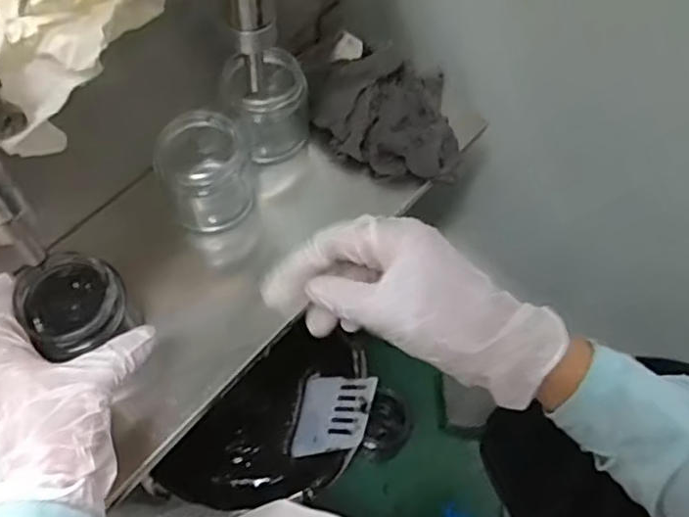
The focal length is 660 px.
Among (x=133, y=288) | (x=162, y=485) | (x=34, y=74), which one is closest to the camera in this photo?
(x=34, y=74)

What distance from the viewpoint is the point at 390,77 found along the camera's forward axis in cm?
52.1

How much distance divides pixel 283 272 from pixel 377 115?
0.20 meters

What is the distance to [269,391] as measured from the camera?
727 millimetres

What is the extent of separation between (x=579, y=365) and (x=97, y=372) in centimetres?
24.8

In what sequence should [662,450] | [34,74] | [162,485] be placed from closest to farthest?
[662,450]
[34,74]
[162,485]

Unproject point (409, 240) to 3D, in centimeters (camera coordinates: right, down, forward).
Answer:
(3.1, -0.9, 32.0)

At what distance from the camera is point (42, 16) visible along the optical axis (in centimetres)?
34.4

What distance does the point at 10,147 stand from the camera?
1.161 ft

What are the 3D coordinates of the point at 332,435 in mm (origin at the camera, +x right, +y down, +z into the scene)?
(-13, 181, 674)

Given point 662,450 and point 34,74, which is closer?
point 662,450

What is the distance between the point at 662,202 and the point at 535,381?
14.52 inches

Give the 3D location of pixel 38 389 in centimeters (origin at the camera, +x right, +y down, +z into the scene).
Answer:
(-15.7, 6.7, 33.3)

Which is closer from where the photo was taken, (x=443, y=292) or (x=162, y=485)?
(x=443, y=292)

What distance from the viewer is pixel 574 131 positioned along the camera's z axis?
626mm

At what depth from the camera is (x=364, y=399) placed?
667mm

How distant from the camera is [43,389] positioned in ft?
1.09

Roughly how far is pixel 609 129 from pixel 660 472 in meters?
0.38

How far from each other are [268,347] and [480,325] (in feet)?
0.60

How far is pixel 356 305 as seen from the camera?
328mm

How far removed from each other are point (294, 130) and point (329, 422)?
1.035 feet

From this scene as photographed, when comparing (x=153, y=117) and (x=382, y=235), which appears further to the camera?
(x=153, y=117)

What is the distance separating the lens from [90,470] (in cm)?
32.1
